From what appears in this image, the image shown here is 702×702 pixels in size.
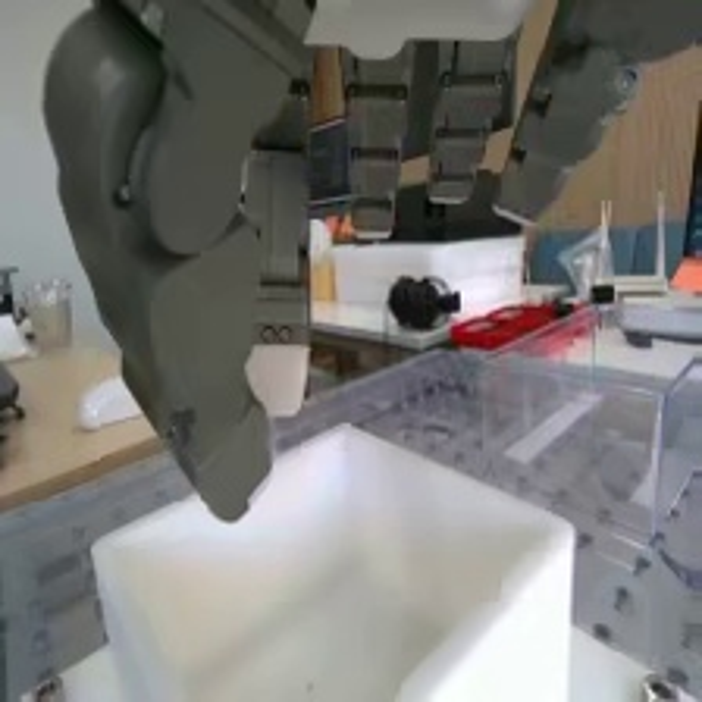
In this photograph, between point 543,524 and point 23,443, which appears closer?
point 543,524

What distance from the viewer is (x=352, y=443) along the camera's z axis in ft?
0.57

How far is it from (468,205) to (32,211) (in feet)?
8.64

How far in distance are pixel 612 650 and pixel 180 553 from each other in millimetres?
162

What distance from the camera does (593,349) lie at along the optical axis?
377 millimetres

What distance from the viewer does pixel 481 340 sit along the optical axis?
0.83 meters

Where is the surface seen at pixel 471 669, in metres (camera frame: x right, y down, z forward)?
(0.025, 0.051, 0.091)

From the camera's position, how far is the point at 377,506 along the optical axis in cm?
16.3

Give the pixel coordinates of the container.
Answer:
[493,587]

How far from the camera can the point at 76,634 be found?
0.20 meters

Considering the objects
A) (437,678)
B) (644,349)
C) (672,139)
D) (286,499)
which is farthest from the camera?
(672,139)

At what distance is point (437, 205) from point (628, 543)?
108.0cm

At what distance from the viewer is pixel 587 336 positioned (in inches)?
14.83

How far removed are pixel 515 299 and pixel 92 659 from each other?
137.4 centimetres

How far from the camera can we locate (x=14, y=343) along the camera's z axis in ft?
3.77

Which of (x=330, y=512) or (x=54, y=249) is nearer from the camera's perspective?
(x=330, y=512)

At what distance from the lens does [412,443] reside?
34.0 centimetres

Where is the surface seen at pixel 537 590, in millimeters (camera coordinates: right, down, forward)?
(46, 46, 108)
